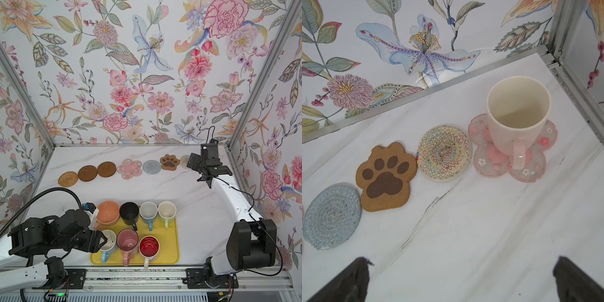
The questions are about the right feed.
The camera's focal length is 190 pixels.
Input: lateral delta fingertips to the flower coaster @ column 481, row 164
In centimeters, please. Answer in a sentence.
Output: In the left-right direction, the flower coaster @ column 481, row 164 is displaced from the claw by 4.1 centimeters to the right.
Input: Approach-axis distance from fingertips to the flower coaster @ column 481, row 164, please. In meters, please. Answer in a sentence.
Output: The approach depth from the fingertips to the flower coaster @ column 481, row 164 is about 0.229 meters.
